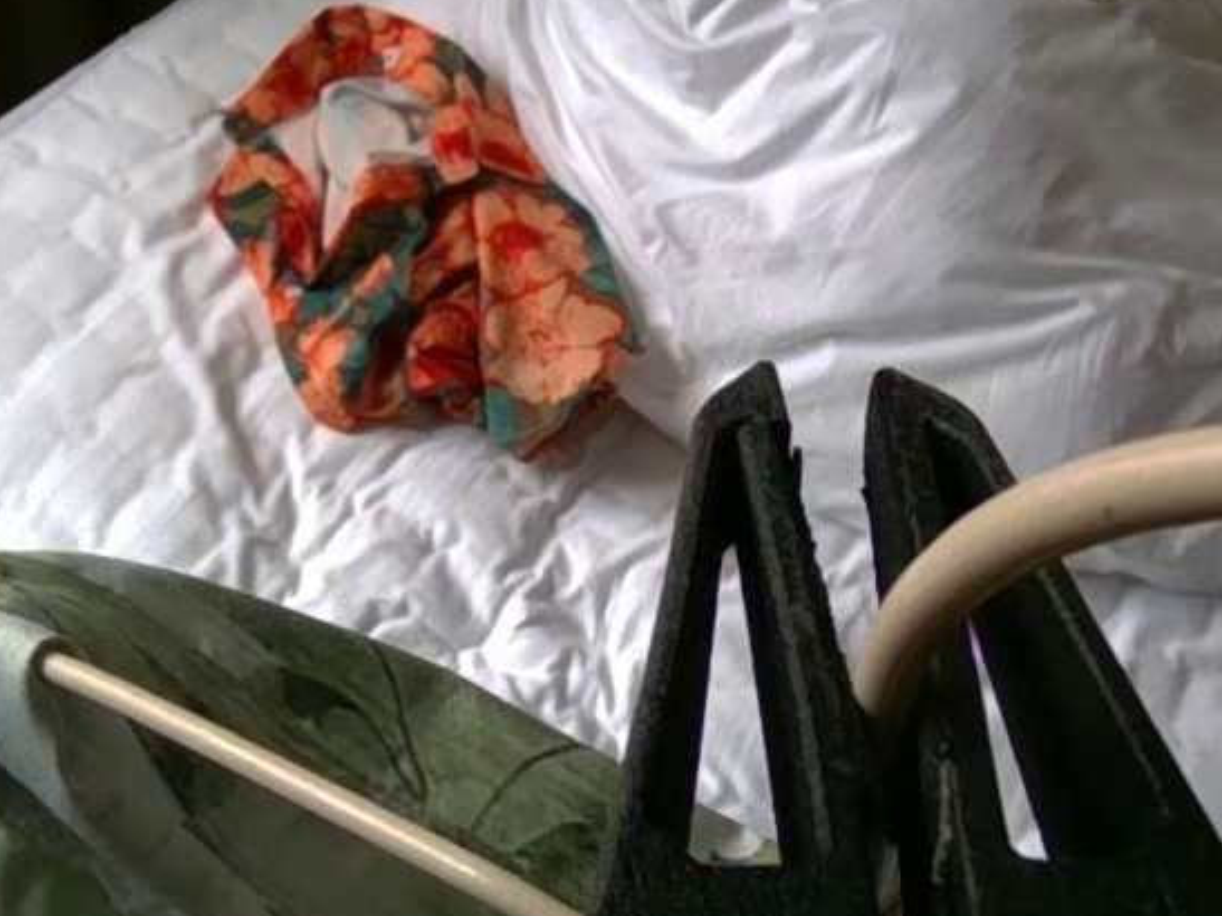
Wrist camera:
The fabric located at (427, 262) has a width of 0.229 meters.
